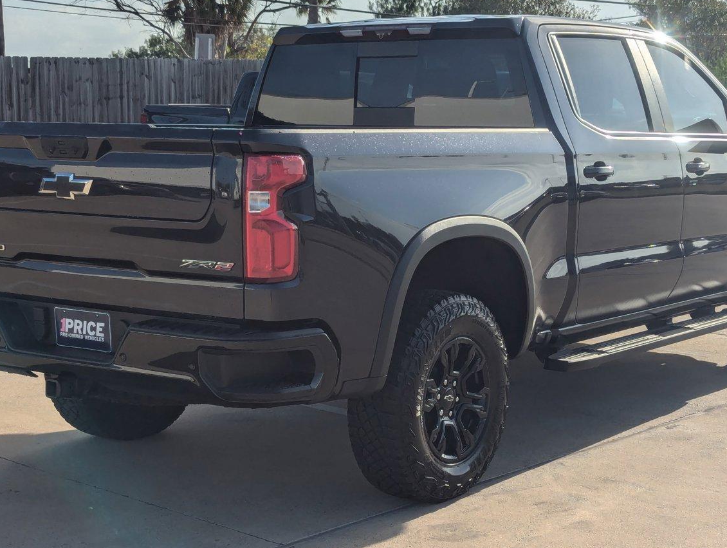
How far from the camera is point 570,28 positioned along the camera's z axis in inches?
227

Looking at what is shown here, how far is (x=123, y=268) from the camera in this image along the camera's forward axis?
4.31 metres

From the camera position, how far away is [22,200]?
4553 millimetres

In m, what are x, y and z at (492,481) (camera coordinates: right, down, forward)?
(0.56, 0.90, 5.13)

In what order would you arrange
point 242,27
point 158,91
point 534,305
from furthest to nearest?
1. point 242,27
2. point 158,91
3. point 534,305

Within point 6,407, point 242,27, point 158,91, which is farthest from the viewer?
point 242,27

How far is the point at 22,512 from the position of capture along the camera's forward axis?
4740mm

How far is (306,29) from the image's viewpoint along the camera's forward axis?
6.04m

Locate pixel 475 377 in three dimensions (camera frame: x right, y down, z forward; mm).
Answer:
(470, 433, 4970)

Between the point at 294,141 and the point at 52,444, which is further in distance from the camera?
the point at 52,444

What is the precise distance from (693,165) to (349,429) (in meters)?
2.56

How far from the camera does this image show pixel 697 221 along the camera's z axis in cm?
629

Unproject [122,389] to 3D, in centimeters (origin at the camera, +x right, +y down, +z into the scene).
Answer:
(-89, 42, 438)

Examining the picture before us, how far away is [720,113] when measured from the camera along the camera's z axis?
6747 mm

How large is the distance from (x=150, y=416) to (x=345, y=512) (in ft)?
4.67

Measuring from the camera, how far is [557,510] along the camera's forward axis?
185 inches

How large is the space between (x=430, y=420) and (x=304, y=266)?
1.02 meters

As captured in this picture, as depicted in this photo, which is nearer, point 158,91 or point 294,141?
point 294,141

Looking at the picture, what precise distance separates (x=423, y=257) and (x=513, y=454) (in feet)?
4.48

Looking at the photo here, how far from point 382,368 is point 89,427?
6.20ft

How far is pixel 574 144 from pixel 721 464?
1593 millimetres

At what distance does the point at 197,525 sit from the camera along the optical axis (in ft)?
15.1
